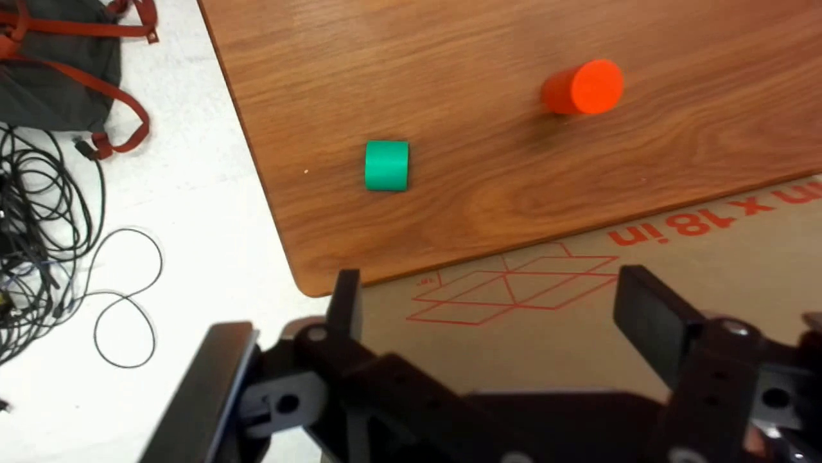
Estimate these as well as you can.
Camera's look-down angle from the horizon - 76 deg
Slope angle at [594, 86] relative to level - 4 deg
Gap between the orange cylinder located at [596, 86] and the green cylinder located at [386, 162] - 9.6 centimeters
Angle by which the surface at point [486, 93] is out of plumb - 90 deg
